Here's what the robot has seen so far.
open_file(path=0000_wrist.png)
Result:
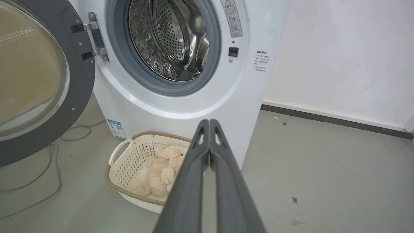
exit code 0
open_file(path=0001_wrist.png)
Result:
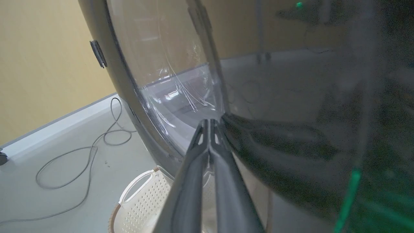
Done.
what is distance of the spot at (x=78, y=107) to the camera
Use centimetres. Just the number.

90.8

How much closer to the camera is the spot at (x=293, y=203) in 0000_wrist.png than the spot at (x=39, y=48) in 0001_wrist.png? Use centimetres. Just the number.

11.5

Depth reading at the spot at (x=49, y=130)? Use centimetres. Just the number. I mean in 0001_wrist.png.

82.0

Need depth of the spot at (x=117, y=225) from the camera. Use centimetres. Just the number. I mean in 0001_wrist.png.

40.4

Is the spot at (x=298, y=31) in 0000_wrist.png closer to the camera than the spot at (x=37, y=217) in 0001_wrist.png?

no

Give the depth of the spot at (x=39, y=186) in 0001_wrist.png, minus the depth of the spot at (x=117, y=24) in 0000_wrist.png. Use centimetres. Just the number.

15.5

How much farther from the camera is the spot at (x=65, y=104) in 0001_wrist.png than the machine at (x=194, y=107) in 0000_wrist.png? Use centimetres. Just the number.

32.7

